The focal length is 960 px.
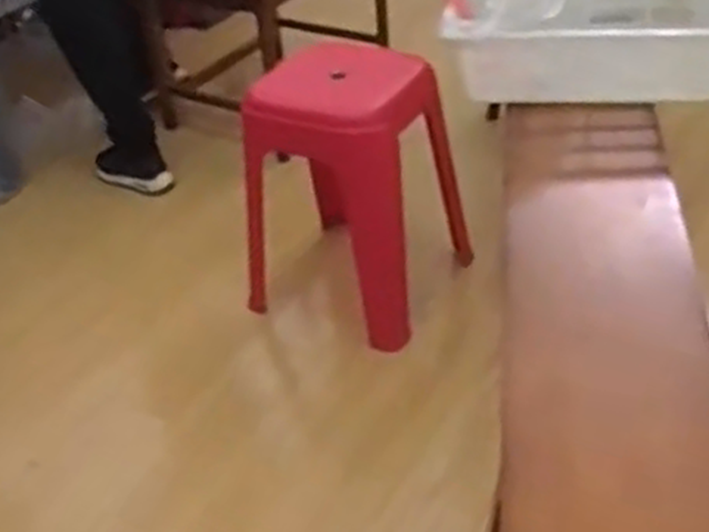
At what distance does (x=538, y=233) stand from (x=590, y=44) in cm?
46.0

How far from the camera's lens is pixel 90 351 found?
2.117m

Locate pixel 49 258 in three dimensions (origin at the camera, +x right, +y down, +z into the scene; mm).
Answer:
(-785, -19, 2461)

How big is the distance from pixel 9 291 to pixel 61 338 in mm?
244

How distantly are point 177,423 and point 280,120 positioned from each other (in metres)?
0.616

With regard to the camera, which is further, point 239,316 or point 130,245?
point 130,245

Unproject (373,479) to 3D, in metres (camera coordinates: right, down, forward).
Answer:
(0.033, 0.365, 1.641)

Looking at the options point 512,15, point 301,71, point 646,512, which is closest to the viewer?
point 646,512

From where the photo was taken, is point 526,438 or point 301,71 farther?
point 301,71

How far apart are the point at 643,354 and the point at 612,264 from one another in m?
0.188

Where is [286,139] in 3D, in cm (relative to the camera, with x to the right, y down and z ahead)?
(-13.1, -24.4, 184.3)

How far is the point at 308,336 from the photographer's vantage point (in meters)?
2.119

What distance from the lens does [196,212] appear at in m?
2.678

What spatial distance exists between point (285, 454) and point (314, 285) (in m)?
0.624

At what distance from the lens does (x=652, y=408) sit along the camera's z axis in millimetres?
1048

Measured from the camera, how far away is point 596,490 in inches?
37.57

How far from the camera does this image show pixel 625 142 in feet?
5.344

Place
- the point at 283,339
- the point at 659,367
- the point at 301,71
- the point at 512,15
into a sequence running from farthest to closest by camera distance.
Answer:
the point at 283,339, the point at 301,71, the point at 512,15, the point at 659,367

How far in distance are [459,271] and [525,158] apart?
0.501m

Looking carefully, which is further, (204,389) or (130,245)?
(130,245)

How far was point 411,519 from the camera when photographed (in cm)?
154.6

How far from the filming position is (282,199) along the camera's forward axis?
7.345 feet

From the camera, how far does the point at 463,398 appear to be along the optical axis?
1751 mm
